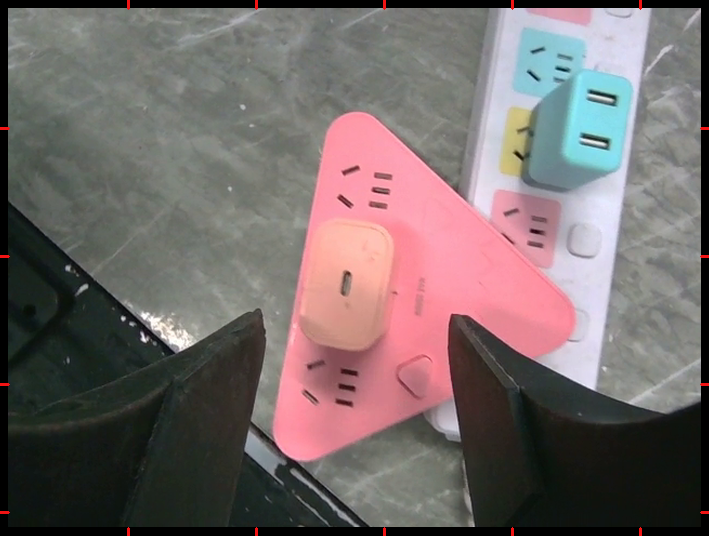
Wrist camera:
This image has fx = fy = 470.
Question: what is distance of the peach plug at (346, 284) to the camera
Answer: Around 154 millimetres.

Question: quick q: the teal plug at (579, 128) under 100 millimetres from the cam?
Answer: No

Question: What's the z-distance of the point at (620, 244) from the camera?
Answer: Maybe 256 millimetres.

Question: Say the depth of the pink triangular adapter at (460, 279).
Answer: Looks like 189 millimetres.

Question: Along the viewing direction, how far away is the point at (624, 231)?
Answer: It's roughly 257 millimetres from the lens.

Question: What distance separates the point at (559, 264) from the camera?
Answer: Roughly 221 millimetres from the viewpoint.

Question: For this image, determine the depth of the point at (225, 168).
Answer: 250 millimetres from the camera.

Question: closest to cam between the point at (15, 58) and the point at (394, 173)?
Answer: The nearer one is the point at (394, 173).

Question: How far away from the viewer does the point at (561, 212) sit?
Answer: Depth: 223 millimetres.

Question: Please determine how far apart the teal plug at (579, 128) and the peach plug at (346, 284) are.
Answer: About 111 millimetres apart.

